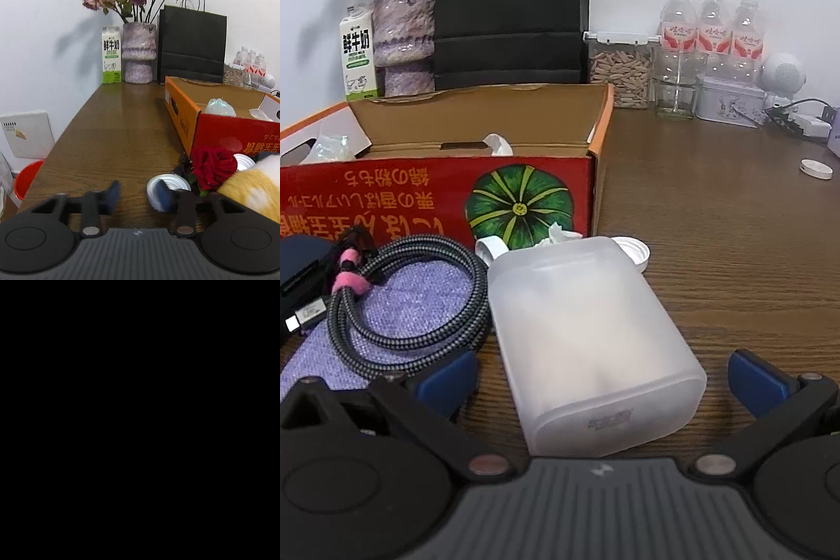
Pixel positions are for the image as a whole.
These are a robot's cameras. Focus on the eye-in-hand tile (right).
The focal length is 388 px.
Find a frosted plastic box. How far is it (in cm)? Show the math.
Location: (592, 342)
Endpoints: (504, 364), (668, 314)
Apparent size = √((668 − 504)² + (364 − 314)²) = 171 px
True size ≈ 5.6 cm
Depth = focal length × true size ÷ apparent size = 388 × 5.6 ÷ 171 = 12.7 cm
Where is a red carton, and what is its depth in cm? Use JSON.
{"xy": [406, 190], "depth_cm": 19.4}
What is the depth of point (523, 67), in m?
0.56
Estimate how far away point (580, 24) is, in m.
0.52
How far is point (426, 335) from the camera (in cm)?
15.5
